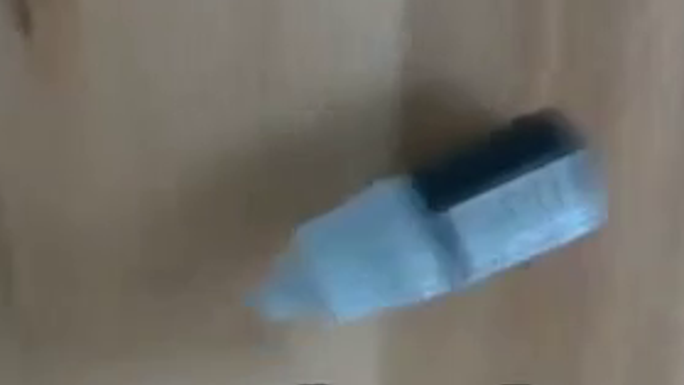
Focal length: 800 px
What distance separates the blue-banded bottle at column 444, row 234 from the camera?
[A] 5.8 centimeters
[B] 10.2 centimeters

B

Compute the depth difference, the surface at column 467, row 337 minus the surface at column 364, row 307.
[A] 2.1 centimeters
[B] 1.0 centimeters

A

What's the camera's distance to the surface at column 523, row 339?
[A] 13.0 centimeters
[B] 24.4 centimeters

A

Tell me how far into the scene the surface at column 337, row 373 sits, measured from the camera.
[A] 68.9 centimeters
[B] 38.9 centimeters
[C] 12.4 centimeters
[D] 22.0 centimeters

C

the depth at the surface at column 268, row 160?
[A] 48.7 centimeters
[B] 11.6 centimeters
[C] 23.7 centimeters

B

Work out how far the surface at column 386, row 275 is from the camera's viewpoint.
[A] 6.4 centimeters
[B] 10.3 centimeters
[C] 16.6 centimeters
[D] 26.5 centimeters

B

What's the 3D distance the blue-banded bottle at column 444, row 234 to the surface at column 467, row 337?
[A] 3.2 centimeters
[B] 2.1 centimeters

A

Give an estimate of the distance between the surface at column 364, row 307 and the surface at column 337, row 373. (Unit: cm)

2.2 centimeters

